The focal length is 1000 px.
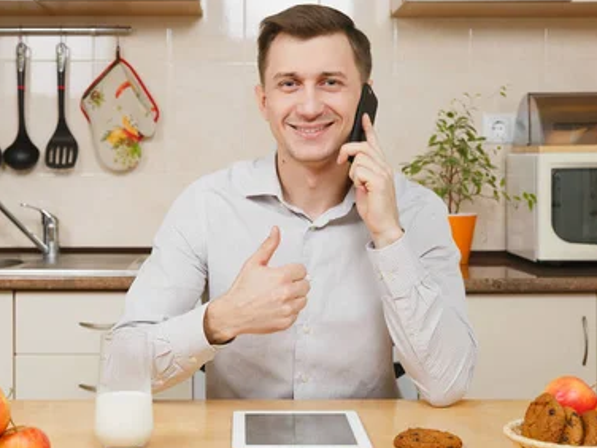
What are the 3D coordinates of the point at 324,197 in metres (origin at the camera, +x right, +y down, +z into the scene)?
(0.05, -0.05, 1.97)

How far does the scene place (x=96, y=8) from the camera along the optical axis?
311 centimetres

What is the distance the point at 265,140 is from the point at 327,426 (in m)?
1.97

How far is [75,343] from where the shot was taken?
2.70 meters

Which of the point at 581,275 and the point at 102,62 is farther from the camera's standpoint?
the point at 102,62

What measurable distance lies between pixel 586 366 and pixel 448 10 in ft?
3.86

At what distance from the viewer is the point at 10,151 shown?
127 inches

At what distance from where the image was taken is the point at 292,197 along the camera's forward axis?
1986mm

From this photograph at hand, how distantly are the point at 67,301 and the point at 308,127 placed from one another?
1.14m

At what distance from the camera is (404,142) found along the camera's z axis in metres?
3.33

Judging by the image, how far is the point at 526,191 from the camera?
303 cm

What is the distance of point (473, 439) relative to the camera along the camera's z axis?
139 cm

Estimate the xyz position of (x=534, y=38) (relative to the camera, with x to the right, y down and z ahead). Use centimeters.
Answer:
(78, -61, 333)

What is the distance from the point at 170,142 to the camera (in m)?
3.29

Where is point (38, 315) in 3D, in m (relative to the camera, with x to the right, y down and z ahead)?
(-0.71, 0.25, 2.69)

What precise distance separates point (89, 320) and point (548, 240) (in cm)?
132

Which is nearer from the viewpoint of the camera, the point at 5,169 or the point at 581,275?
the point at 581,275

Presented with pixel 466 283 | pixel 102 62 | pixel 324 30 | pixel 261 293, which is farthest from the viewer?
pixel 102 62

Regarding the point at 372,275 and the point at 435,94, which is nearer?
the point at 372,275

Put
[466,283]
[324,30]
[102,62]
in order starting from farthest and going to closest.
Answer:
[102,62] → [466,283] → [324,30]

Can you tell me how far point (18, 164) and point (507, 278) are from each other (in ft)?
5.26

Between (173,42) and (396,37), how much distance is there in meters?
0.74

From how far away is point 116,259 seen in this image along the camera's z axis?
308cm
